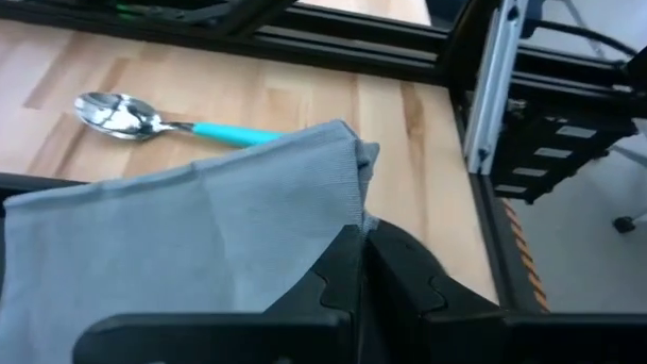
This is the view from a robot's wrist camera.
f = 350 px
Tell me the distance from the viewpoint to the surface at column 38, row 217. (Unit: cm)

19.8

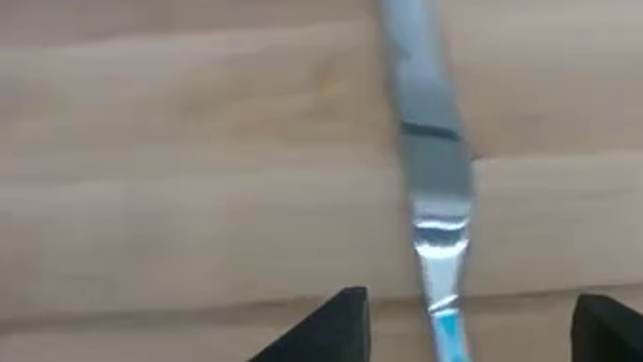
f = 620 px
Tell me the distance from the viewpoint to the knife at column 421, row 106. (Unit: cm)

17.4

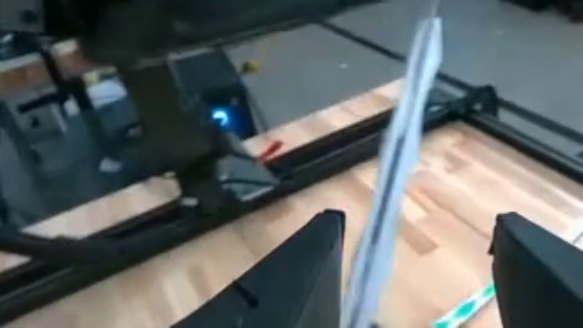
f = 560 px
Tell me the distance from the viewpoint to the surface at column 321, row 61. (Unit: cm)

345.9

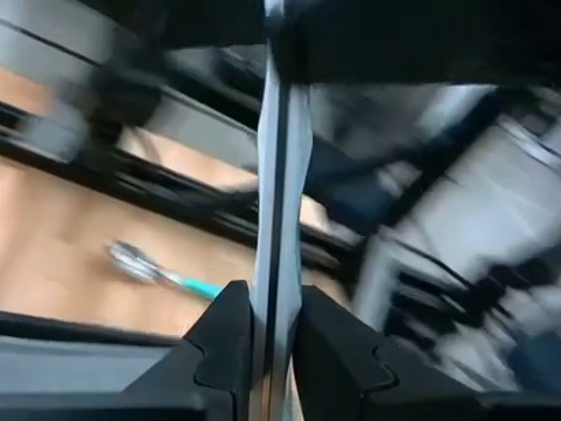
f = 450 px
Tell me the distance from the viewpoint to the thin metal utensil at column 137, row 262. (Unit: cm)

44.4

